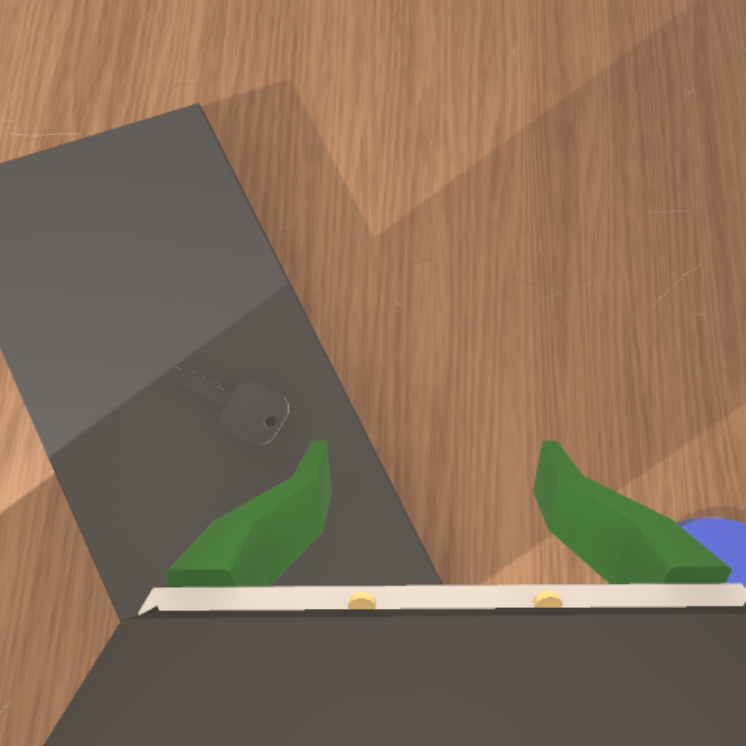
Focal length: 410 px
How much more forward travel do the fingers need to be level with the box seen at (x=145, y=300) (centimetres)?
~3.8cm
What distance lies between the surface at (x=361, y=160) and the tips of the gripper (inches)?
~5.6in
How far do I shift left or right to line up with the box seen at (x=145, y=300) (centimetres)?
left by 9.7cm
